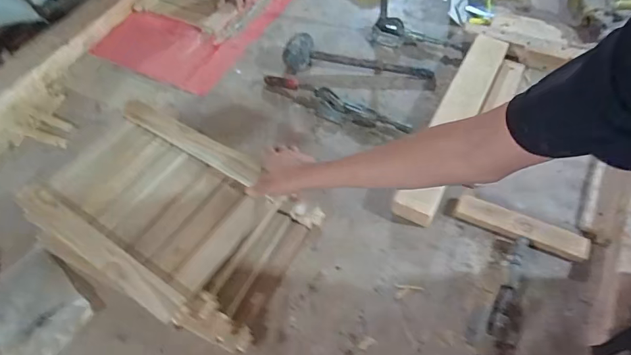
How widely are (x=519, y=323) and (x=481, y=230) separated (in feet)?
0.58

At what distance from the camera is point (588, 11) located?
38.49 inches

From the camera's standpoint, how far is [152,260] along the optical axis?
691 millimetres

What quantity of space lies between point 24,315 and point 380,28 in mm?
1039

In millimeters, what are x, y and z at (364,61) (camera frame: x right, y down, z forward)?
(125, -295, 1042)

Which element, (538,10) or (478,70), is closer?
(478,70)

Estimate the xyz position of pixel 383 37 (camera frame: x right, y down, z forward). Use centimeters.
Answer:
(19.0, -38.6, 112.6)

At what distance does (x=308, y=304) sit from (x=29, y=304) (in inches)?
20.16

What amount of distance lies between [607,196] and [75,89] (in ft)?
4.31

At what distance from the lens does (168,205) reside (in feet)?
2.51

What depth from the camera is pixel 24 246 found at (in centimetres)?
82.8

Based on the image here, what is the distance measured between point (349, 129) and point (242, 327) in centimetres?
48.8

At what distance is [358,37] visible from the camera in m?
1.15

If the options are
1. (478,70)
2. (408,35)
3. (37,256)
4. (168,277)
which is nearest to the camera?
(168,277)

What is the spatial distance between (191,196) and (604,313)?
75.6 centimetres

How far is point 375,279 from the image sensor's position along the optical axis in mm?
738

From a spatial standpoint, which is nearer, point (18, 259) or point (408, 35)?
point (18, 259)

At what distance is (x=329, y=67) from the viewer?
1.07 meters

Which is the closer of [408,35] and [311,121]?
[311,121]

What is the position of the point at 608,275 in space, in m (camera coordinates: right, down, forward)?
(0.519, 0.174, 0.696)

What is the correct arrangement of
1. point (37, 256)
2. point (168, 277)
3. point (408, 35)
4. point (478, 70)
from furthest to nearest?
point (408, 35), point (478, 70), point (37, 256), point (168, 277)

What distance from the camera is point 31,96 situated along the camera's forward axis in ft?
3.59

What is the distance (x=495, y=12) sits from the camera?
111.9cm
